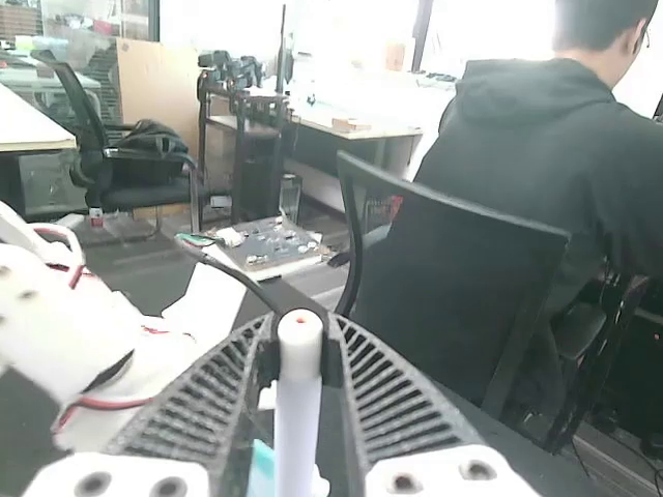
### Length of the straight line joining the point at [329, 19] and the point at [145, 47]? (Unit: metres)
about 1.208 metres

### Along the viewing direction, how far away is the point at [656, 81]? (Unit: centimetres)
about 174.1 centimetres

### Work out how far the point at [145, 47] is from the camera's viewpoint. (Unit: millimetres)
about 2285 millimetres

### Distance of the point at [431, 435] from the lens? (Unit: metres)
about 0.085 metres

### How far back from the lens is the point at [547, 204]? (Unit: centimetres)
about 74.2 centimetres

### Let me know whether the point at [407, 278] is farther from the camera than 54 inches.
no

